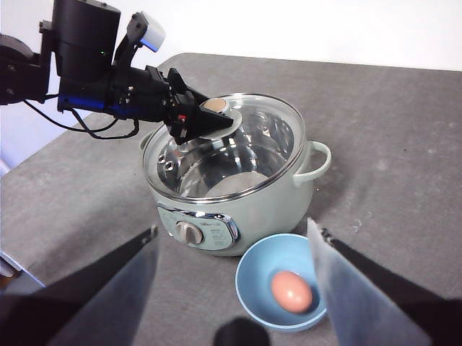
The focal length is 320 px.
If the image is rotated 180 degrees, which side of the lid does the egg at (291, 291) end up on: left or right?
Left.
Counting the lid and the egg at (291, 291), how many lie further right in the image than the egg at (291, 291): one or none?
None.
